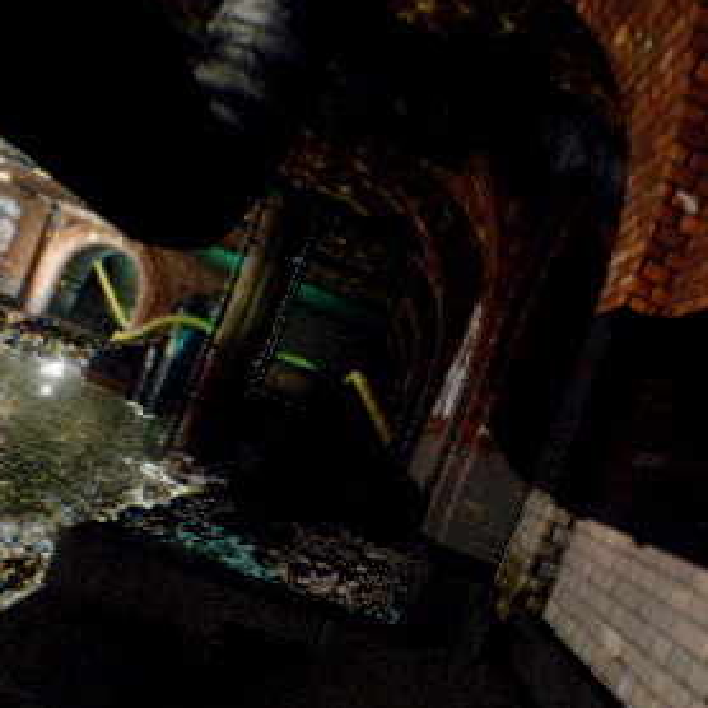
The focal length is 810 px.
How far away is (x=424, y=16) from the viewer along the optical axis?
746 cm

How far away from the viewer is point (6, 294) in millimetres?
34072

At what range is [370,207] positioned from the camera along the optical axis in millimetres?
13742

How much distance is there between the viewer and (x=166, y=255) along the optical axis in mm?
34175

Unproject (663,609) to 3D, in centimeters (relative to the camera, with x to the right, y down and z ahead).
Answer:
(108, 89, 263)

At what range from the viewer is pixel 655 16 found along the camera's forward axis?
13.7 feet

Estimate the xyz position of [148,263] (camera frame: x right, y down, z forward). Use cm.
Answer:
(-763, -322, 3404)

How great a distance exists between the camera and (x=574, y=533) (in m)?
3.89

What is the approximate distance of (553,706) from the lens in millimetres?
2975

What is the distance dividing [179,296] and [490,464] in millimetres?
25911

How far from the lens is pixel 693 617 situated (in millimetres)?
2399

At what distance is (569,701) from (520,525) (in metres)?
1.45

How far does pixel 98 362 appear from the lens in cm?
3153

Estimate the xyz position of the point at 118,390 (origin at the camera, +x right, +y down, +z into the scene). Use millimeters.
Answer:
(-8337, 1618, 31545)
